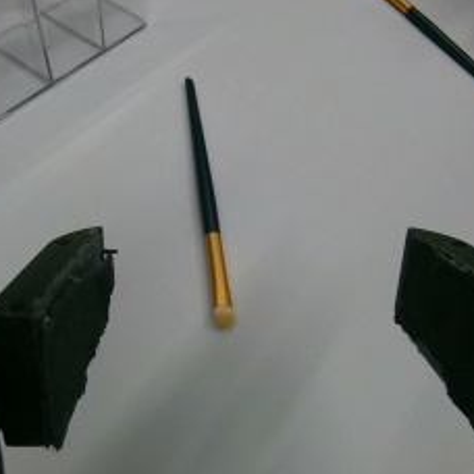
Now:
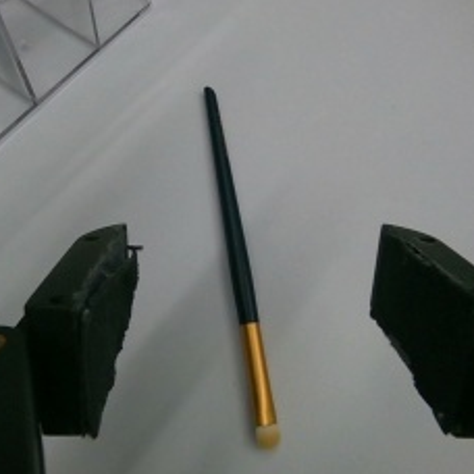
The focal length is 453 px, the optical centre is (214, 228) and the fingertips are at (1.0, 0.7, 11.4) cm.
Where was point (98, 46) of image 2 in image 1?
[104, 49]
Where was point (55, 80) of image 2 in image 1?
[68, 68]
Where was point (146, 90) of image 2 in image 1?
[139, 80]
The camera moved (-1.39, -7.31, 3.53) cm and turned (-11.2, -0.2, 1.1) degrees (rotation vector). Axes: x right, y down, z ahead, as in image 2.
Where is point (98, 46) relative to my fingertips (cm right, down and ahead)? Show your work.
In image 1: (104, 49)
Lens distortion: small
With the camera's turn undone = (104, 49) rotated by (11.2, 0.2, -1.1) degrees = (90, -61)
Shift in y = -61 − 46 = -107 px
Pixels from centre = -61 − 228 = -289 px
Depth = (focal length × move down − pixels from centre × move ahead) / shift = (453 × (-7.31) − (-289) × 3.53) / (-107) = (-3311.43 − (-1020.17)) / (-107) = -2291.26 / (-107) = 21.4 cm
Right of the camera = (x − centre x) × depth / focal length = (98 − 214) × 21.4 / 453 = -5.5 cm
Down from the camera = (y − centre y) × depth / focal length = (46 − 228) × 21.4 / 453 = -8.6 cm
From the fingertips = (right, down, depth) − fingertips = (-5.5, -8.6, 21.4) − (1.0, 0.7, 11.4) = (-6.5, -9.3, 10.0) cm
Between the fingers? no
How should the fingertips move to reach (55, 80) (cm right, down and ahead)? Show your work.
In image 1: (68, 68)
Lens distortion: small
With the camera's turn undone = (68, 68) rotated by (11.2, 0.2, -1.1) degrees = (52, -37)
Shift in y = -37 − 80 = -117 px
Pixels from centre = -37 − 228 = -265 px
Depth = (focal length × move down − pixels from centre × move ahead) / shift = (453 × (-7.31) − (-265) × 3.53) / (-117) = (-3311.43 − (-935.45)) / (-117) = -2375.98 / (-117) = 20.3 cm
Right of the camera = (x − centre x) × depth / focal length = (55 − 214) × 20.3 / 453 = -7.1 cm
Down from the camera = (y − centre y) × depth / focal length = (80 − 228) × 20.3 / 453 = -6.6 cm
From the fingertips = (right, down, depth) − fingertips = (-7.1, -6.6, 20.3) − (1.0, 0.7, 11.4) = (-8.1, -7.3, 8.9) cm
Between the fingers? no
